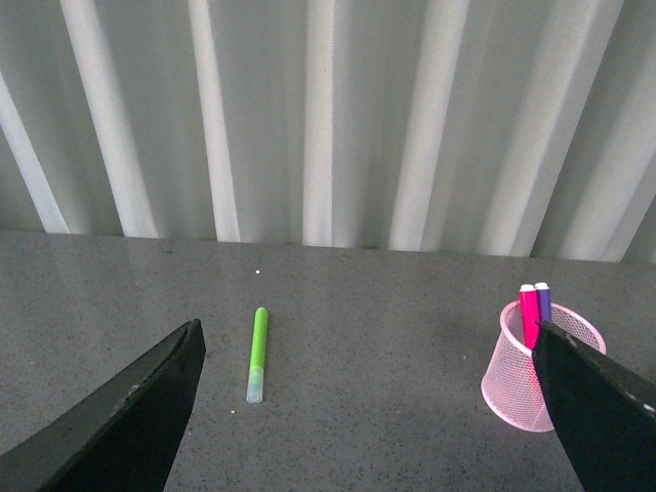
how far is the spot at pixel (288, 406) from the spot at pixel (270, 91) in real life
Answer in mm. 417
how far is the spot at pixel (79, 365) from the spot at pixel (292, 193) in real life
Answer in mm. 377
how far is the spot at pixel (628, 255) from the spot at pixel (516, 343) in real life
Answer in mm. 498
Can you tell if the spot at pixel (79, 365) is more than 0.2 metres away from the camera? Yes.
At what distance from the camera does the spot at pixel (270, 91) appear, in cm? 57.5
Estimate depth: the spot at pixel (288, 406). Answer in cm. 41.0
